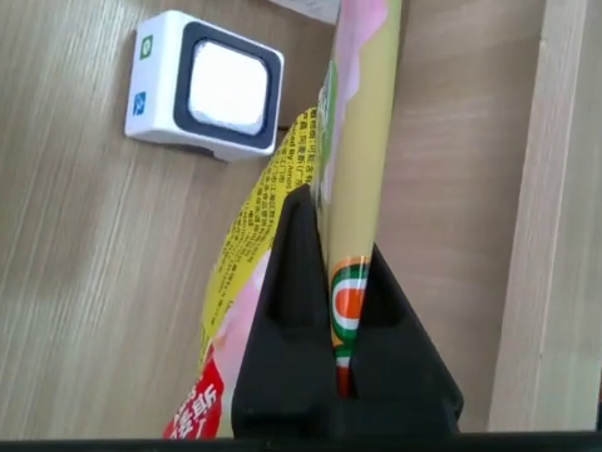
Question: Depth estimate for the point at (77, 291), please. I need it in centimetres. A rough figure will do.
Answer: about 32 cm

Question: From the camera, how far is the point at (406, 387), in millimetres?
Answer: about 68 mm

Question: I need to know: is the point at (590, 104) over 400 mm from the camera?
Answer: no

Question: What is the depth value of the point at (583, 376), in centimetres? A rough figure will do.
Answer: about 34 cm

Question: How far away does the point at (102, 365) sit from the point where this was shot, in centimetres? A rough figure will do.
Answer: about 33 cm

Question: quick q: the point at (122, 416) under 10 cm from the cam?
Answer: no

